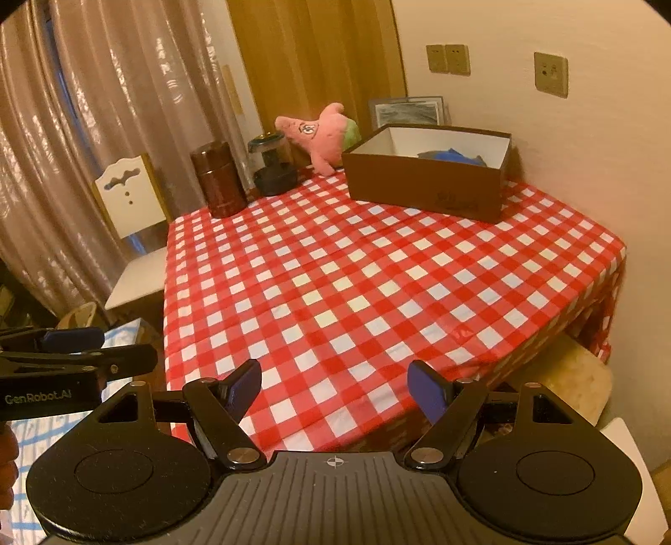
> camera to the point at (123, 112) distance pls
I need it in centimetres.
It's 114.7 cm away.
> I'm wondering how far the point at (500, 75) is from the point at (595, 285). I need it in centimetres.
Approximately 52.1 cm.
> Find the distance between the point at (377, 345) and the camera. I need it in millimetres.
Roughly 411 mm from the viewpoint.
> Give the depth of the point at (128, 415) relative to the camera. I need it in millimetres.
The depth is 71 mm.
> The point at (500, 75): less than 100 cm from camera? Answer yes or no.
Yes
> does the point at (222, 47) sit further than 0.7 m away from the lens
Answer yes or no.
Yes
